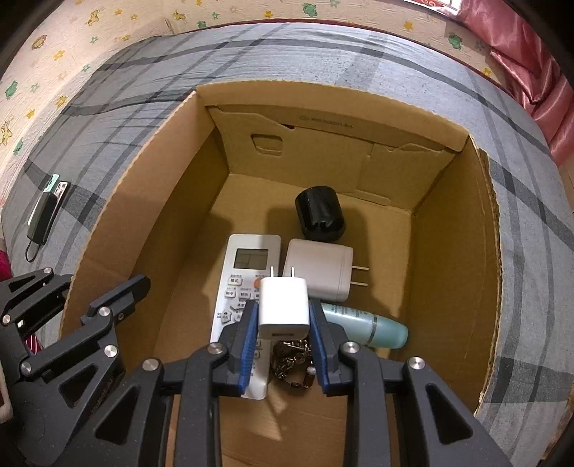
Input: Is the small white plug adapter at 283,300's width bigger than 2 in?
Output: No.
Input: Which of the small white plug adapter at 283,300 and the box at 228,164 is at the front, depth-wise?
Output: The small white plug adapter.
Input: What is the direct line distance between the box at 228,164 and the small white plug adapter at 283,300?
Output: 174 mm.
